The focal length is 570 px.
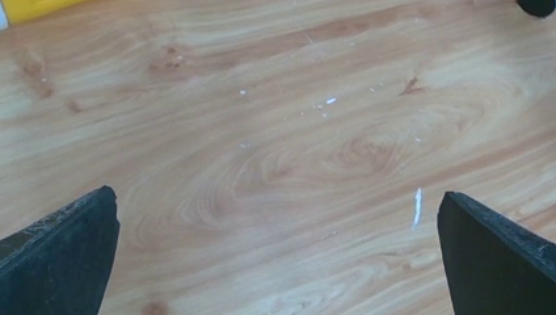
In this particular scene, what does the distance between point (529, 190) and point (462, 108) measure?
0.09 metres

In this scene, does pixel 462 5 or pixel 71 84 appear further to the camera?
pixel 462 5

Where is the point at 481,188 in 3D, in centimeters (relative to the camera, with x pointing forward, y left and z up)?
(46.4, -16.7, -2.5)

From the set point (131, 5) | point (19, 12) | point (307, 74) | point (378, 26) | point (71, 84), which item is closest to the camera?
point (19, 12)

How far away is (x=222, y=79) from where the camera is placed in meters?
0.41

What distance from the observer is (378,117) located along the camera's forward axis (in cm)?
44.6

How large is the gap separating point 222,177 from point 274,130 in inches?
2.10

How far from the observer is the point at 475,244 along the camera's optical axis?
0.12 m

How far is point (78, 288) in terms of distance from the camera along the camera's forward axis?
0.12 meters

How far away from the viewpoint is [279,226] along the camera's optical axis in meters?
0.40

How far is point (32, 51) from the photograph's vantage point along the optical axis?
37.1 cm

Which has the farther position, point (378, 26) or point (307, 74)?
point (378, 26)

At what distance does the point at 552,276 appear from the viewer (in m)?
0.09

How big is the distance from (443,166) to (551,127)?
0.12 meters

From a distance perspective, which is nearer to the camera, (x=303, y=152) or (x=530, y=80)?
(x=303, y=152)

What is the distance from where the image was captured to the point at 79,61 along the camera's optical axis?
38.0 centimetres

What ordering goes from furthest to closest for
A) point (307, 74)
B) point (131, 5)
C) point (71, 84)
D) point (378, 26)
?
point (378, 26) > point (307, 74) > point (131, 5) > point (71, 84)

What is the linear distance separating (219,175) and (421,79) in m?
0.19

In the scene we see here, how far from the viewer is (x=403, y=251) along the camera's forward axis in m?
0.43

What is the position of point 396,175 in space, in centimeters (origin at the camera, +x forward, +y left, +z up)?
(44.0, -9.2, -1.4)

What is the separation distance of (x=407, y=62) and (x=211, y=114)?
0.17 metres

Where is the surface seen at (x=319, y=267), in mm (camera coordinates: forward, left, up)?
(404, -29, -77)

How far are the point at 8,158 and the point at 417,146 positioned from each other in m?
0.30
